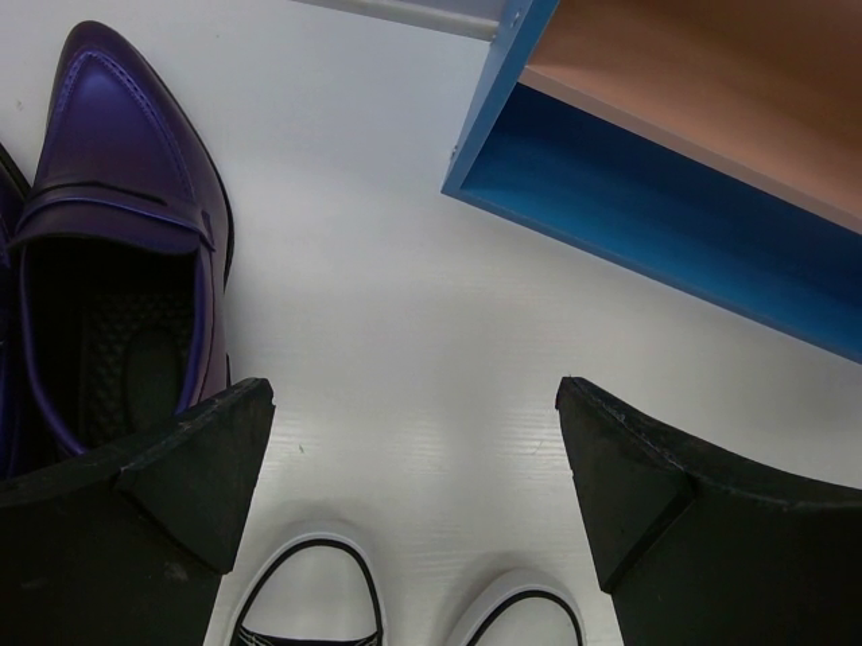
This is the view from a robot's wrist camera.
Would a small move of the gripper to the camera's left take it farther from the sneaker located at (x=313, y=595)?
no
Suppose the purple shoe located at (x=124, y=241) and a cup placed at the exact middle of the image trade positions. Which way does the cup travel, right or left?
left
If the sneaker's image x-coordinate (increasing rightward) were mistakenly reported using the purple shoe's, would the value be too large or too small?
too small
